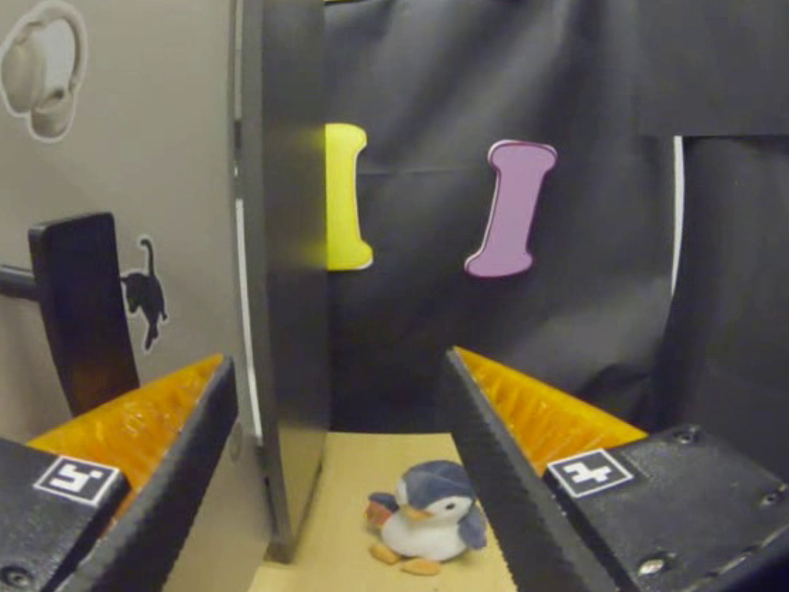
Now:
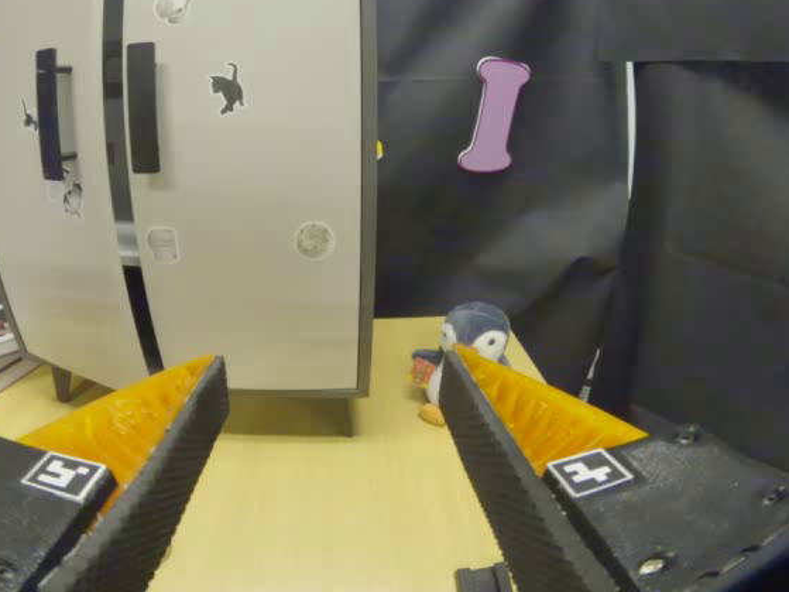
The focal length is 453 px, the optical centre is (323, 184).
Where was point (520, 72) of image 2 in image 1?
[544, 157]
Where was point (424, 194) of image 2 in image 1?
[422, 306]
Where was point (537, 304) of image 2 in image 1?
hidden
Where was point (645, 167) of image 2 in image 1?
[692, 261]
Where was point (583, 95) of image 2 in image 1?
[621, 178]
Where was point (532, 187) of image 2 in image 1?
[556, 289]
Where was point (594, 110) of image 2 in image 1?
[634, 196]
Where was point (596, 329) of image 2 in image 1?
hidden
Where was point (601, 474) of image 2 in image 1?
on the gripper
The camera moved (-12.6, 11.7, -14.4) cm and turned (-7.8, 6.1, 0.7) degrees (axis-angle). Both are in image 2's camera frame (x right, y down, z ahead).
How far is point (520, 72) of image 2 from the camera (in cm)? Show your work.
Match in image 1: (544, 157)
Lens distortion: too large to triangulate
Depth ≈ 95.0 cm
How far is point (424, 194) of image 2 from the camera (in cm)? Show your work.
Match in image 1: (422, 306)
Lens distortion: too large to triangulate
Depth ≈ 102.3 cm
